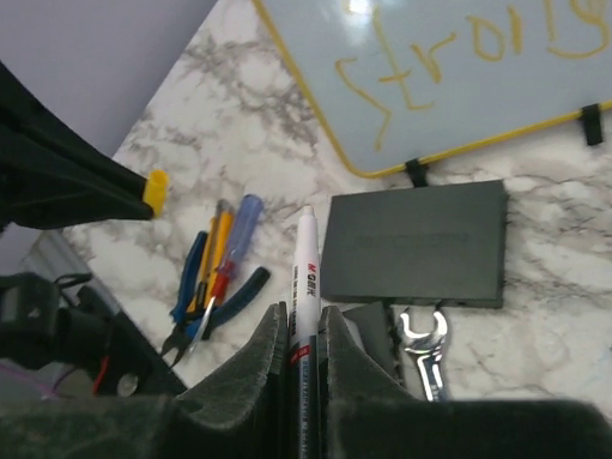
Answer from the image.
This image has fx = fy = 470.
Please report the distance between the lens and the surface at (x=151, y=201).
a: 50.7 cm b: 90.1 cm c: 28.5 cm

c

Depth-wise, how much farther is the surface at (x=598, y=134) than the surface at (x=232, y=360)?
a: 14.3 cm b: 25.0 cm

b

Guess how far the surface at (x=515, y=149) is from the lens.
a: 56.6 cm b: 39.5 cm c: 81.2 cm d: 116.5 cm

b

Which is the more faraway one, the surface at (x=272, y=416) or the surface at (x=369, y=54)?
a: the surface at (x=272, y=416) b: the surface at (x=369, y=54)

b

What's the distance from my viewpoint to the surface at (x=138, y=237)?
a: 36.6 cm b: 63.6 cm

b

